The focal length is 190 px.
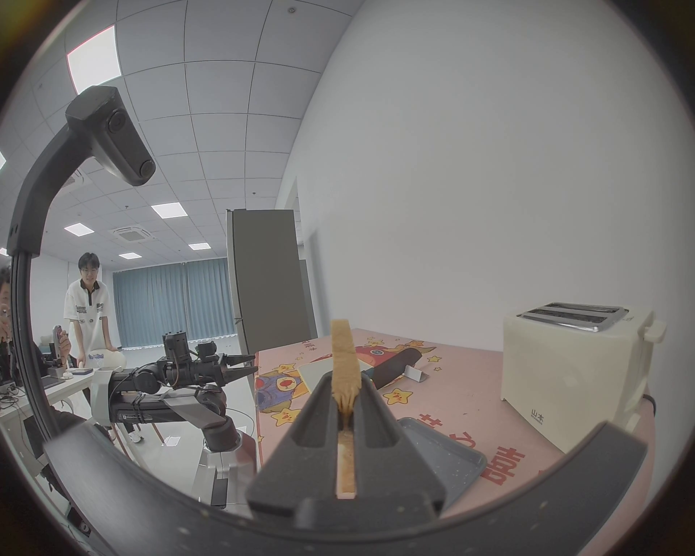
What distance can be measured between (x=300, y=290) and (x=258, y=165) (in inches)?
83.97

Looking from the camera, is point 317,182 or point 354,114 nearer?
point 354,114

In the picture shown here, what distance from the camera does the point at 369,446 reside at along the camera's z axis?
47 mm

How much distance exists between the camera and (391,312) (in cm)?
81.8

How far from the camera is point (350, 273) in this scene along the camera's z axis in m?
1.112

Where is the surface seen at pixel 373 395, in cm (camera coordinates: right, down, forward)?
(1.1, 4.8, 7.0)

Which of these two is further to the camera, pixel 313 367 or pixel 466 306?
pixel 313 367

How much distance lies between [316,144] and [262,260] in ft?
3.499

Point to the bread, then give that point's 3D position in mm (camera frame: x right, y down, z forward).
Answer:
[346,366], at (0, 42, 84)

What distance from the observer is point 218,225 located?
3.668m

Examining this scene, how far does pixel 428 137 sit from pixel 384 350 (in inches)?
30.37

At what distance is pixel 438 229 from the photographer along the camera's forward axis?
0.563m

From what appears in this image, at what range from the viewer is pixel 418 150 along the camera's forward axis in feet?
1.855

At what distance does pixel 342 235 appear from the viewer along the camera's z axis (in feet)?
3.746

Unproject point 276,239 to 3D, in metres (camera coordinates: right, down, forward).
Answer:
(-0.519, -0.287, 1.306)

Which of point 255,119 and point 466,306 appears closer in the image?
point 466,306

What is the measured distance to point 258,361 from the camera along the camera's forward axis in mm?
701

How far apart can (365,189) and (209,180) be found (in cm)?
272.7
